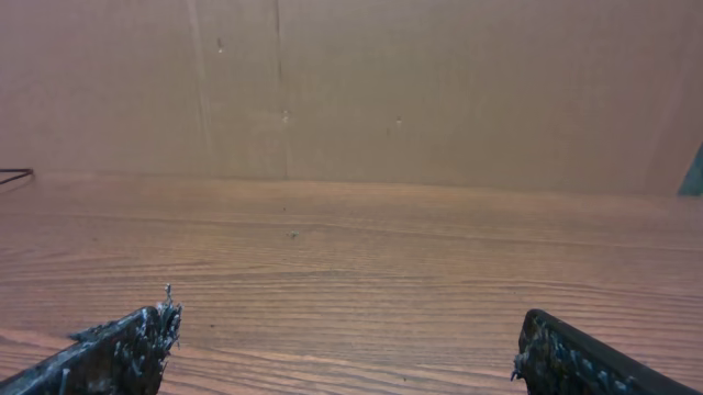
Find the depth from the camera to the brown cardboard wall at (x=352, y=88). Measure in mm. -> 574 mm.
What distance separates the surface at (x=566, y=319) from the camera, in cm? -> 33.7 cm.
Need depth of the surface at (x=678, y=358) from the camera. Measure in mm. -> 298 mm.
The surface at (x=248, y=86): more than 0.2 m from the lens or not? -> Yes.
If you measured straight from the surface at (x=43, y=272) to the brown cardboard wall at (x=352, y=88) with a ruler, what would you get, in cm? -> 47.3 cm.
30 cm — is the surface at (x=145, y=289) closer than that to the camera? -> No.
